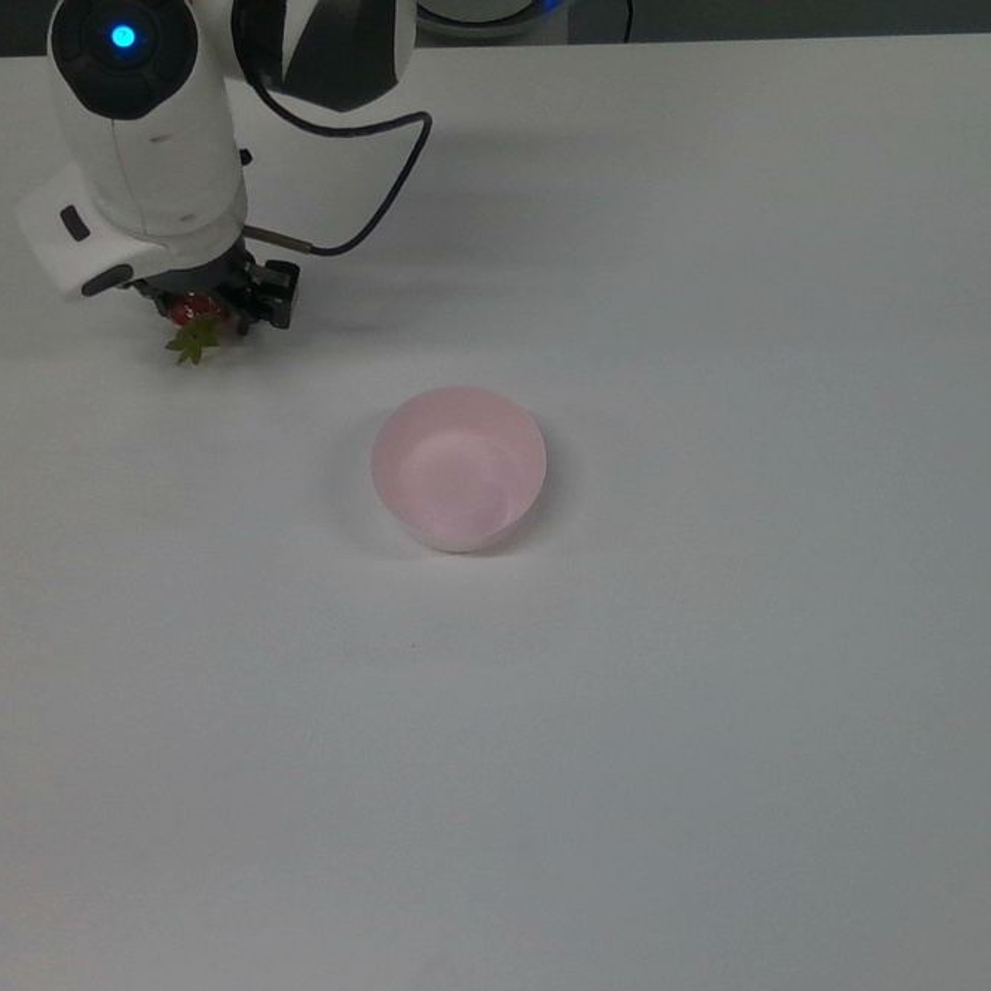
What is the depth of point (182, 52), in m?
0.643
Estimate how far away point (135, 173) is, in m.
0.677
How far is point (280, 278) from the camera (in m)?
0.888
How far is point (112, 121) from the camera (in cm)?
64.2
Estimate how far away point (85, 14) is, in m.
0.633
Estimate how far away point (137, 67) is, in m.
0.635
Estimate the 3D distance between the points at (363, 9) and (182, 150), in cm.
12.2
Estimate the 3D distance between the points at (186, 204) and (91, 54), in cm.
10.9
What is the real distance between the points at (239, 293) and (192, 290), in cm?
7.4
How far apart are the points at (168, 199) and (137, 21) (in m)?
0.100
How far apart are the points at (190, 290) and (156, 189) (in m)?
0.152
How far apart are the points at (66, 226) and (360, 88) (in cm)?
19.0
